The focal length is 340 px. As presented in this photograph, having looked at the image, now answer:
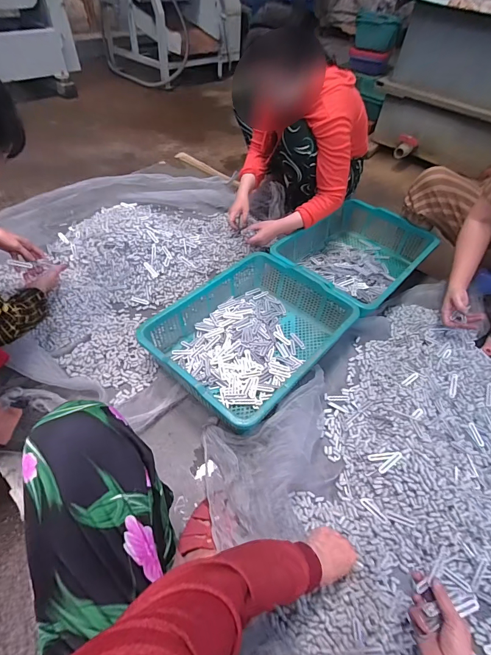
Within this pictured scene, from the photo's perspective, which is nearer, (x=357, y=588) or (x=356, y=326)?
(x=357, y=588)

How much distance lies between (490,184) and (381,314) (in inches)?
17.29

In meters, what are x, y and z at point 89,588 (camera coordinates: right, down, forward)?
(-0.159, 0.266, 0.346)

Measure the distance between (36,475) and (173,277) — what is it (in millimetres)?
815

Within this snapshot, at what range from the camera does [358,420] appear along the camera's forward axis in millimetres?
828

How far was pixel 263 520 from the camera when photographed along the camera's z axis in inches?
24.73

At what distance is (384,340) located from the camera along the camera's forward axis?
102.3cm

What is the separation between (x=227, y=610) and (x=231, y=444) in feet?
1.534

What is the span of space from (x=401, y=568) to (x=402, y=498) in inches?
4.92

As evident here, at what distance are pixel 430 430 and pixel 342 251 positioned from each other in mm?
690

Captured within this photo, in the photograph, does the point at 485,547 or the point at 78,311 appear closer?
the point at 485,547

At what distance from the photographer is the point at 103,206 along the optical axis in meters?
1.446

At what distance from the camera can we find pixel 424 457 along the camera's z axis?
2.366ft

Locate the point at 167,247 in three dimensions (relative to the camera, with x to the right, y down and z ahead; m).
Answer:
(-0.255, -0.259, 1.128)

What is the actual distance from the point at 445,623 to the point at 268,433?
40.2 cm

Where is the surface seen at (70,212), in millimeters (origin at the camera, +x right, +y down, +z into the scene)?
(-709, -464, 1415)

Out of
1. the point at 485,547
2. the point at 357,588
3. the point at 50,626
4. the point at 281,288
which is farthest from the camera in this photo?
the point at 281,288

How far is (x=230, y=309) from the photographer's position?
1.025 m

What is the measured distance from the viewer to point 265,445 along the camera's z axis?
0.724 meters

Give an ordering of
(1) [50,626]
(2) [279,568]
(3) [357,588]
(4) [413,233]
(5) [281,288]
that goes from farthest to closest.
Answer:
(4) [413,233], (5) [281,288], (3) [357,588], (2) [279,568], (1) [50,626]

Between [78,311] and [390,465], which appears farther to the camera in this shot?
[78,311]

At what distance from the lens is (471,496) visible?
27.97 inches

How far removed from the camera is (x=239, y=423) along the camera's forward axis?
69.7 centimetres
